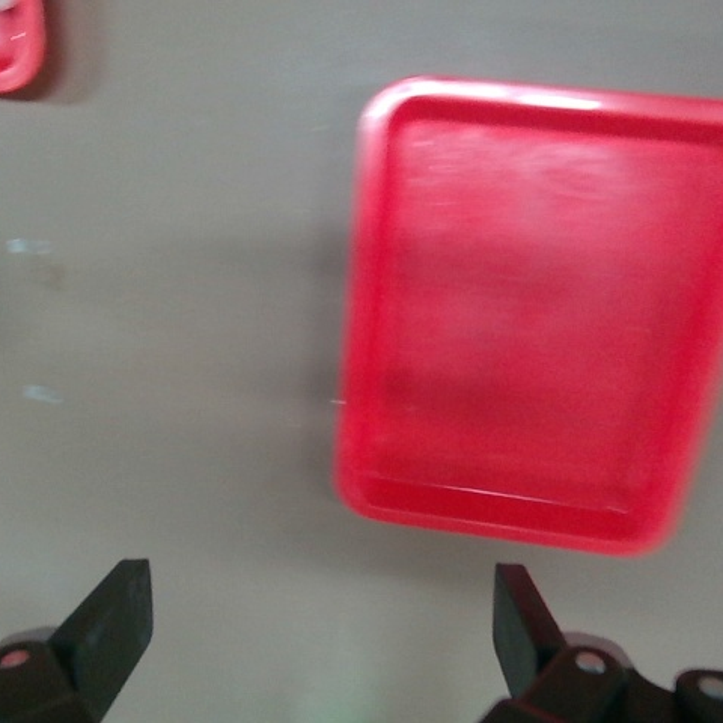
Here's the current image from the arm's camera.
gripper has to go right for the red tray @ (x=559, y=241)?
yes
In the picture from the camera on the wrist, what's the up/down difference between the red tray @ (x=559, y=241) and the gripper's direction line (cm)? Number only. Positive means up.
11.7
How far is it, along the gripper's heading, from the fingertips to the red tray @ (x=559, y=241) (cm)? Number only.
26.8
